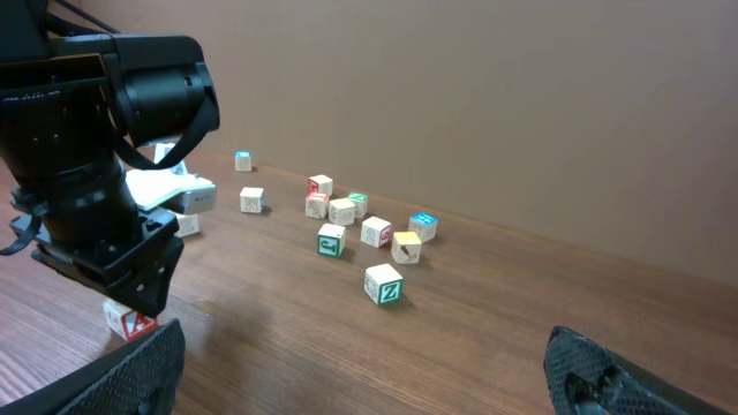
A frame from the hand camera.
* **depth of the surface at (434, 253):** 513 millimetres
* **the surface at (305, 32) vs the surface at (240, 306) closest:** the surface at (240, 306)
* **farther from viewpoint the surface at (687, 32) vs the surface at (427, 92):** the surface at (427, 92)
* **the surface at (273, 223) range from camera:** 547 millimetres
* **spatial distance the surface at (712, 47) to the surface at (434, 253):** 408 millimetres
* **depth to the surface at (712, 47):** 436 millimetres
